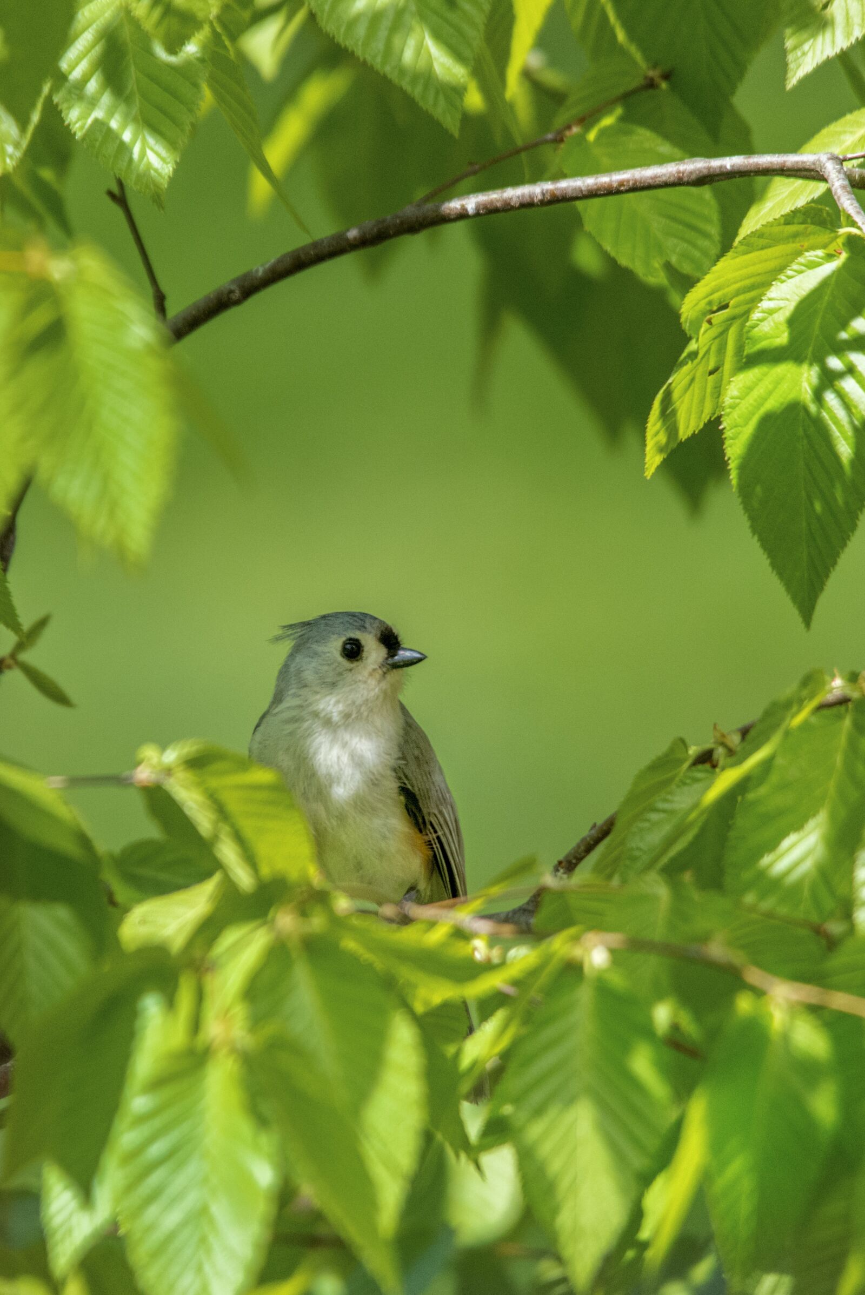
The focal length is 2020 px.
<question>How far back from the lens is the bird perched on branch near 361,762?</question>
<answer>Around 56.4 cm.</answer>
